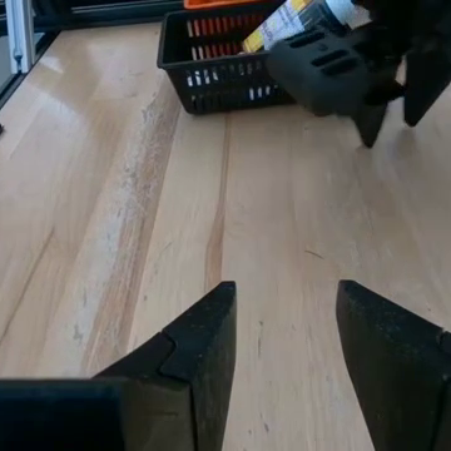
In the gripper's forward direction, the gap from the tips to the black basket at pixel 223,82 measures two hundred forty-five millimetres.
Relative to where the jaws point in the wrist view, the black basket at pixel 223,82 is fifty-one millimetres up.
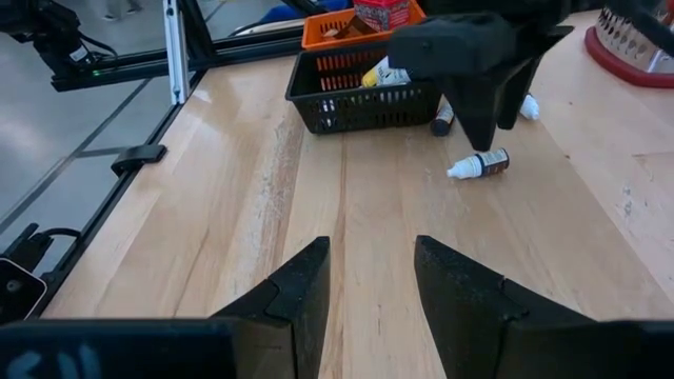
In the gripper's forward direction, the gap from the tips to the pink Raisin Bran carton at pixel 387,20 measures three hundred fifty-nine millimetres.
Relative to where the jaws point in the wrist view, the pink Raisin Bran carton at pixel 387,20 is one hundred four millimetres up.
